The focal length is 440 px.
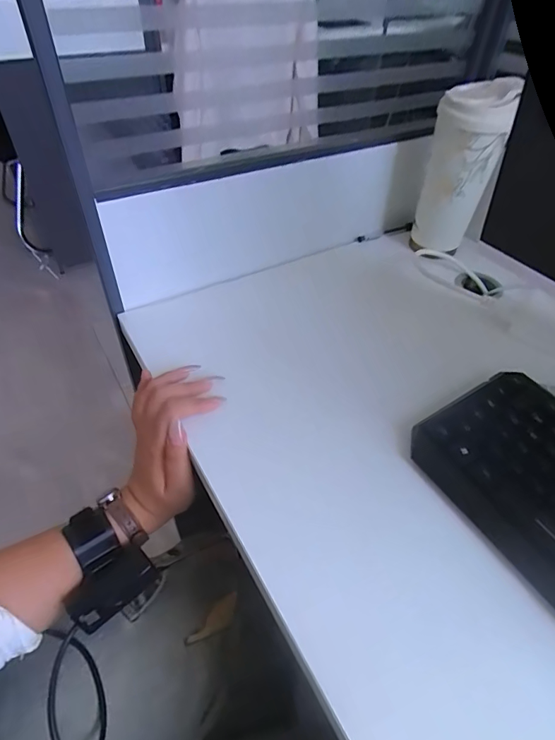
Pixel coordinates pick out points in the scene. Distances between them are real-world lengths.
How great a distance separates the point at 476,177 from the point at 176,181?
0.344 meters

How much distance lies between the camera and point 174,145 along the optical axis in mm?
412

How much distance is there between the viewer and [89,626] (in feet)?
1.160

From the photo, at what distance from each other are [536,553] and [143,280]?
434 millimetres

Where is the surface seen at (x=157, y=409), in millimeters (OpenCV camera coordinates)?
(-109, 36, 397)

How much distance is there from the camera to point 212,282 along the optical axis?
20.97 inches

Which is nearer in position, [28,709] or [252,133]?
[28,709]

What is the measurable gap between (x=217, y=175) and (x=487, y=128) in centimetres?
29.1

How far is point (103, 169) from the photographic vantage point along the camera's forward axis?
40.0cm

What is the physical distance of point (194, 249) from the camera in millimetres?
495

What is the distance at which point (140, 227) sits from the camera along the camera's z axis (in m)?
0.440

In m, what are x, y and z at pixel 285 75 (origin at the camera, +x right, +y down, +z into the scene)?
(0.008, -0.296, 0.441)

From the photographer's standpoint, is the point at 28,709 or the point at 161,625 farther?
the point at 161,625

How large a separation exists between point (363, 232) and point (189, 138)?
0.280 m

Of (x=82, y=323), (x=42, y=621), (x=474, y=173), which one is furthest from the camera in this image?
(x=82, y=323)

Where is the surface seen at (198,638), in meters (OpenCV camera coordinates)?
(-0.081, 0.277, 0.451)

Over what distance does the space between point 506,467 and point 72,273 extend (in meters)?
1.648

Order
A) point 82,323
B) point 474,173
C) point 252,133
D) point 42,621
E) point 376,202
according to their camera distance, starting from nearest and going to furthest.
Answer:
point 42,621 < point 252,133 < point 474,173 < point 376,202 < point 82,323

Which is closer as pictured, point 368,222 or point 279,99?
point 279,99

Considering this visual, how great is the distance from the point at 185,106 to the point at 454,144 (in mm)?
290

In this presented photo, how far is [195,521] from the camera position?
57.4 centimetres

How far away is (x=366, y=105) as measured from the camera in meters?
0.485

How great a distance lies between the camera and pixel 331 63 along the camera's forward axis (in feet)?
1.405
